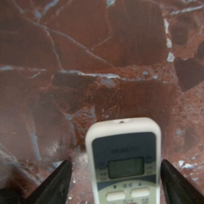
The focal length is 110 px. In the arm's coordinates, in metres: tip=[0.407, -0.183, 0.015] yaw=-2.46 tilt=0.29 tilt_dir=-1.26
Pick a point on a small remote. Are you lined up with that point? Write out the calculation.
Small remote: pixel (123, 159)
Where the gripper would land: (114, 167)
Gap right in the image ≈ 0.005 m
Gap up in the image ≈ 0.015 m
Image right, in the arm's axes = (cos(yaw), sin(yaw)) = (cos(-2.46), sin(-2.46)) = (-0.777, -0.630)
Image up, in the arm's axes = (-sin(yaw), cos(yaw)) = (0.630, -0.777)
Move = gap right × image right + gap up × image up = 0.005 × (-0.777, -0.630) + 0.015 × (0.630, -0.777) = (0.006, -0.015) m
New position = tip + move = (0.407, -0.183) + (0.006, -0.015) = (0.413, -0.198) m
Length of the move = √(0.006² + (-0.015)²) = 0.016 m
Lined up (within 0.02 m)? 0.016 < 0.02, so yes
